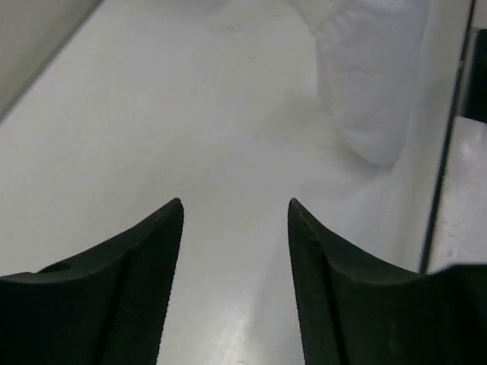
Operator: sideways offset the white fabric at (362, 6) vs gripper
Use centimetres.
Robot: right: 9.8
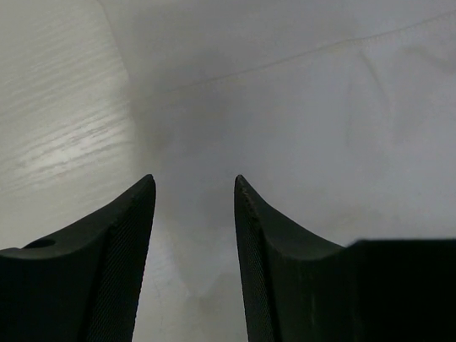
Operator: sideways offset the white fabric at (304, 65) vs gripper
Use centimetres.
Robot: right: 6.7
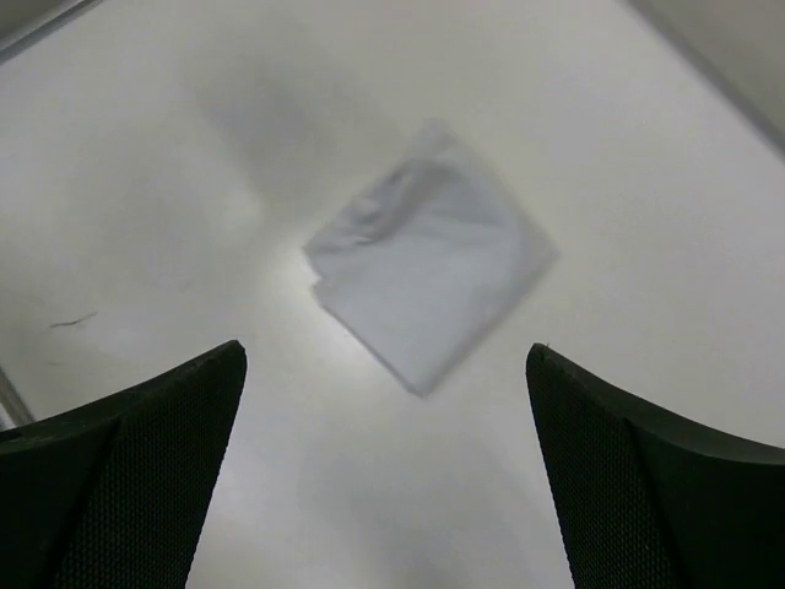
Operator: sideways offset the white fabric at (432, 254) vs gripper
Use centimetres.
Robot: right: 3.0
